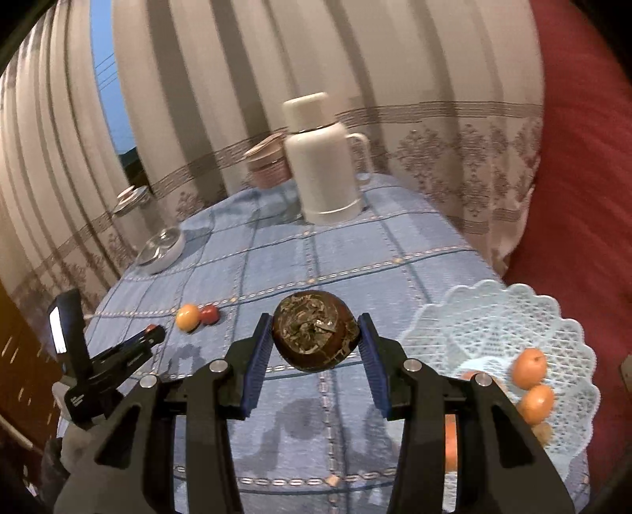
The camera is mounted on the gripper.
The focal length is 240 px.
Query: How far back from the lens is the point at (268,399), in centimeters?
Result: 22.0
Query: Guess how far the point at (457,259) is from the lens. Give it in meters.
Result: 0.304
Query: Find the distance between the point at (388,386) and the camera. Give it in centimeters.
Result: 6.8
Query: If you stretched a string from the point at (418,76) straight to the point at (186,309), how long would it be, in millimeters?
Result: 760
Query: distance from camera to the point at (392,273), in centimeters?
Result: 31.7
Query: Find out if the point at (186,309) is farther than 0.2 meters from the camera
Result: Yes
